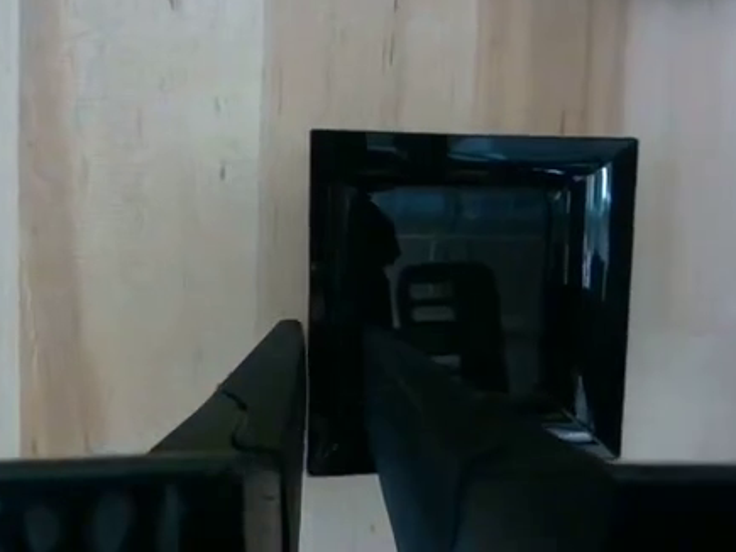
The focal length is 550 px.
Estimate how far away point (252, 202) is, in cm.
10.9
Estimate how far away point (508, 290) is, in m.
0.107
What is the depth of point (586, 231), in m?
0.104
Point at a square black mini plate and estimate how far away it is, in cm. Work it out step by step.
Position in the image: (472, 309)
Opposite edges: (310, 302), (627, 306)
Size in pixels = √((627 − 310)² + (306 − 302)²) = 317 px
True size ≈ 6.2 cm
Distance = focal length × true size ÷ size in pixels = 550 × 6.2 ÷ 317 = 10.8 cm
